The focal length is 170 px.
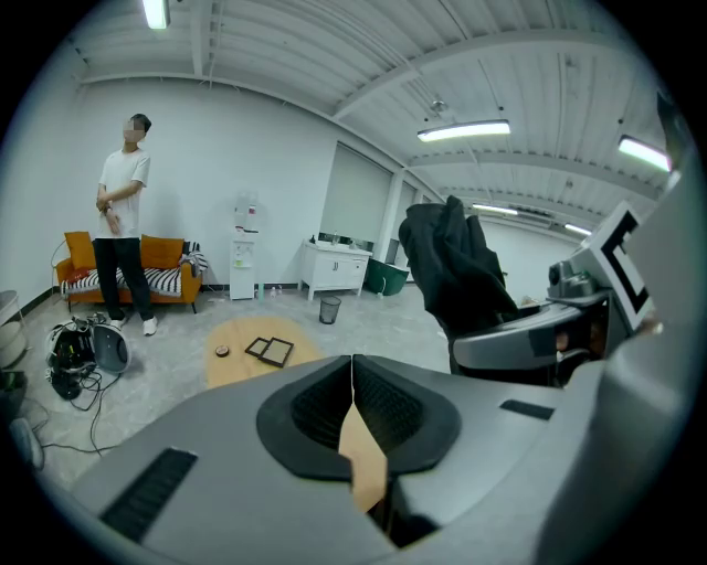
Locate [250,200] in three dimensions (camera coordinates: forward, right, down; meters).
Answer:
(1.560, -1.106, -0.886)

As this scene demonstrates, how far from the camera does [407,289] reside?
3.84m

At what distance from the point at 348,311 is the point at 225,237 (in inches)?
70.73

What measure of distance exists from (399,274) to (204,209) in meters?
3.03

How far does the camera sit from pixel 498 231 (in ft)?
13.19

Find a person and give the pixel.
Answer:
(118, 226)

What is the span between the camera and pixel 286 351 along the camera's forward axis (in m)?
0.67

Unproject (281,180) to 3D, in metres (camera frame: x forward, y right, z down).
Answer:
(1.871, -0.906, -1.302)

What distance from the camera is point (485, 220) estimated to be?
4.18 m

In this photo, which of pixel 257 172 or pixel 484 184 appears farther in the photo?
pixel 484 184

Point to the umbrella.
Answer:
(457, 272)

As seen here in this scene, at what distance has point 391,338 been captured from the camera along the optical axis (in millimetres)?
1747

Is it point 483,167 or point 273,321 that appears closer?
point 273,321

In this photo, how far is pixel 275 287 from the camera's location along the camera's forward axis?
90.75 inches

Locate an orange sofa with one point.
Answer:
[120,276]

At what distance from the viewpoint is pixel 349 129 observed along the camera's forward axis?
6.561 feet

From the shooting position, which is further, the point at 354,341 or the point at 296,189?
the point at 296,189

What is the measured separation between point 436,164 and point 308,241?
8.831 feet

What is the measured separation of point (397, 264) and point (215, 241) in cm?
393.7

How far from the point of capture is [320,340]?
58.28 inches
